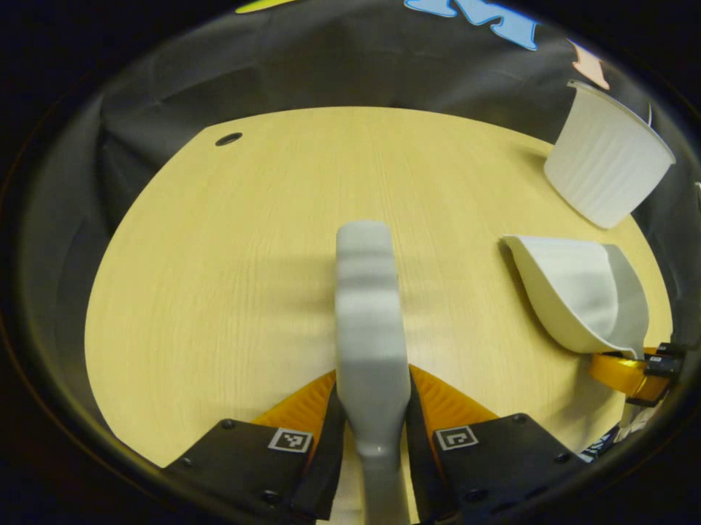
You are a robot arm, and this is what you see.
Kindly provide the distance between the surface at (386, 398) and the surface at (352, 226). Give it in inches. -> ~4.8 inches.
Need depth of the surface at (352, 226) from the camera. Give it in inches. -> ~6.1 inches.
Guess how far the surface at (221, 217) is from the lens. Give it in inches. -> ~11.3 inches.
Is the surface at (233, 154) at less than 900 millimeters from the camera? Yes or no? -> Yes.
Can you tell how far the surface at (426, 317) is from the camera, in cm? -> ~21.6 centimeters.
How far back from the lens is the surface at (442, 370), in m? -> ~0.187 meters.
